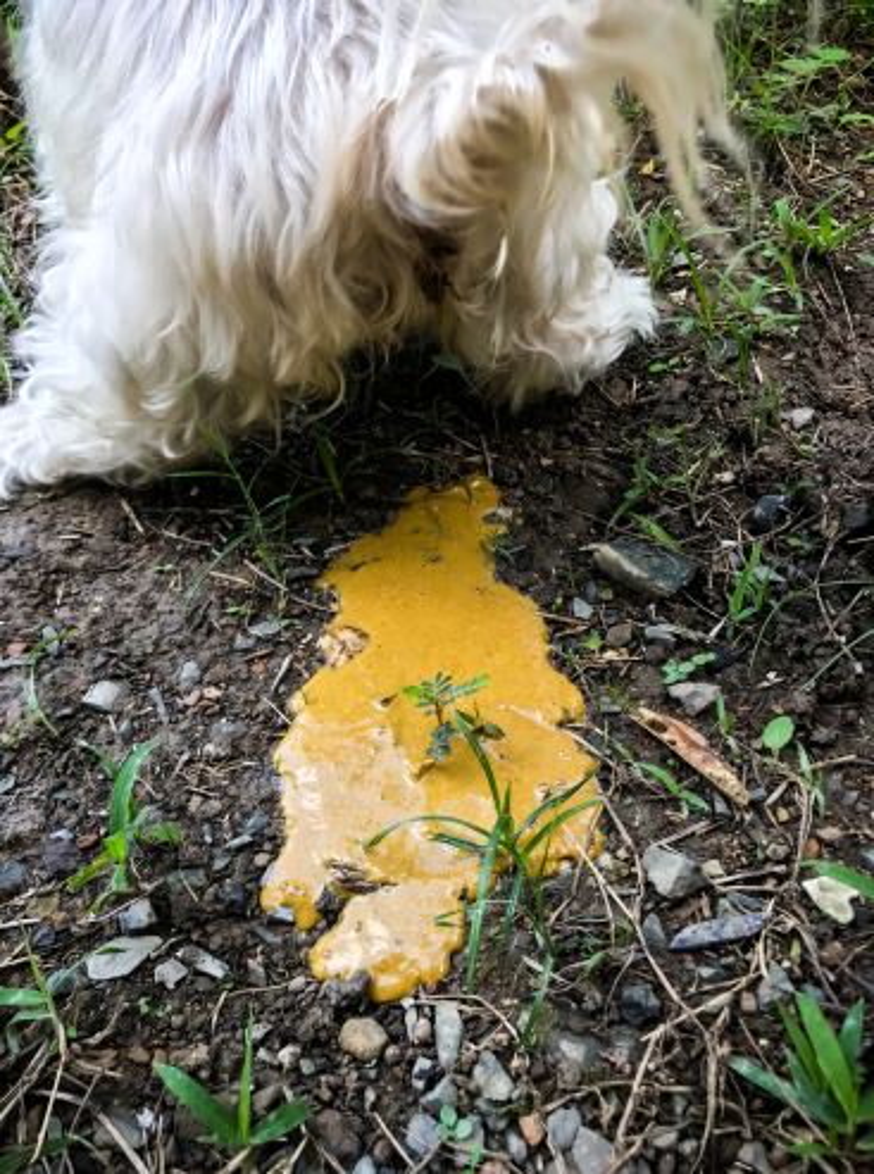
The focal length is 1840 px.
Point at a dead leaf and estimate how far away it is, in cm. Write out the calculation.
Location: (694, 753)
Edges: (641, 708), (748, 801)
Size in pixels = √((748 − 641)² + (801 − 708)²) = 142 px
Physical size ≈ 4.6 cm
Depth = focal length × physical size ÷ size in pixels = 1840 × 4.6 ÷ 142 = 59.6 cm
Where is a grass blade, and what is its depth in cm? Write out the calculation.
Location: (482, 906)
Edges: (467, 984), (496, 825)
Size in pixels = √((496 − 467)² + (984 − 825)²) = 162 px
Physical size ≈ 4.9 cm
Depth = focal length × physical size ÷ size in pixels = 1840 × 4.9 ÷ 162 = 55.7 cm
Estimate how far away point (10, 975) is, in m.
0.57
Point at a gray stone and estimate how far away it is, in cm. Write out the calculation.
Location: (644, 567)
Edges: (596, 553), (691, 577)
Size in pixels = √((691 − 596)² + (577 − 553)²) = 98 px
Physical size ≈ 3.4 cm
Depth = focal length × physical size ÷ size in pixels = 1840 × 3.4 ÷ 98 = 63.8 cm
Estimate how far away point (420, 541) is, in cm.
66.9
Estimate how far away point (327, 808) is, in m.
0.60
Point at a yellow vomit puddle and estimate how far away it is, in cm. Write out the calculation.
Location: (386, 741)
Edges: (372, 994), (472, 479)
Size in pixels = √((472 − 372)² + (994 − 479)²) = 525 px
Physical size ≈ 17.5 cm
Depth = focal length × physical size ÷ size in pixels = 1840 × 17.5 ÷ 525 = 61.3 cm
